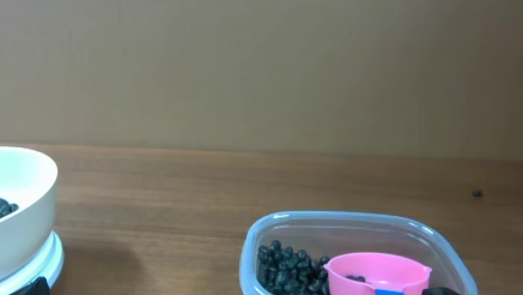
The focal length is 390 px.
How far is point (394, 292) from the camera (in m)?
0.249
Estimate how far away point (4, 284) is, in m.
0.302
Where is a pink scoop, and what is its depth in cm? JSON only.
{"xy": [394, 272], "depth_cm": 31.5}
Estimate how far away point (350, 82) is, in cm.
58.5
